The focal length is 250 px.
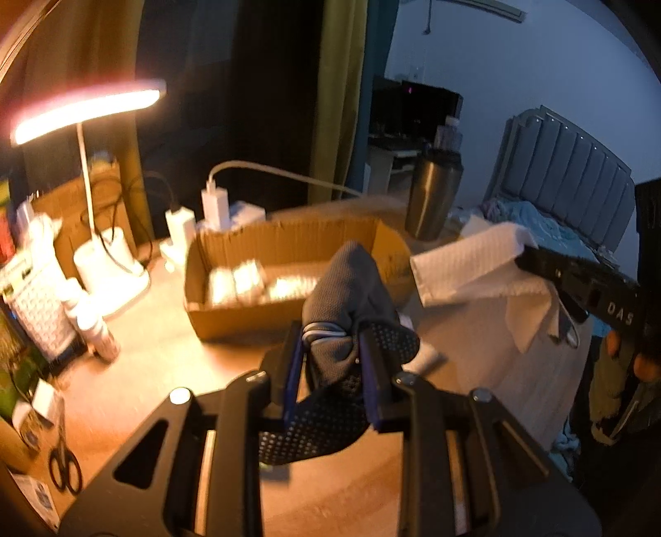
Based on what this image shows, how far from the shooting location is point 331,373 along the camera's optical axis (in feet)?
0.33

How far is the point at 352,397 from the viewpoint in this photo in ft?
0.33

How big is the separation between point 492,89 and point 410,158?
1057 millimetres

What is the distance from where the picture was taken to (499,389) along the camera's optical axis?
0.744 feet

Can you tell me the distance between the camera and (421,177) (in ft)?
1.28

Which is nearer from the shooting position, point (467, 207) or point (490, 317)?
point (490, 317)

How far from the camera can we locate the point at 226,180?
82.7 cm

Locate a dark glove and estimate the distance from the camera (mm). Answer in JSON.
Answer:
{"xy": [347, 289], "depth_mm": 122}

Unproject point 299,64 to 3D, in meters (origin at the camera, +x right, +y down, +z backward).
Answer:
(-0.115, -0.799, -0.756)

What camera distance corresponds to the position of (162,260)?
0.34 metres

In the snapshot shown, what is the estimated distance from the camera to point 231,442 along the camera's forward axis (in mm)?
48

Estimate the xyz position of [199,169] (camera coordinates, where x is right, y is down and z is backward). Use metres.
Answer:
(-0.425, -0.324, -0.712)

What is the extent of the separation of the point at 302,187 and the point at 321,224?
0.76 m

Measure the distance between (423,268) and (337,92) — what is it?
2.799 ft

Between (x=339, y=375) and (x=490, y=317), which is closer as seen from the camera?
(x=339, y=375)

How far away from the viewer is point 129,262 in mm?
288

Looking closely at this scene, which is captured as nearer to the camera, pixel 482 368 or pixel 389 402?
pixel 389 402

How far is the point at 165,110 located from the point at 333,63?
1.870 feet
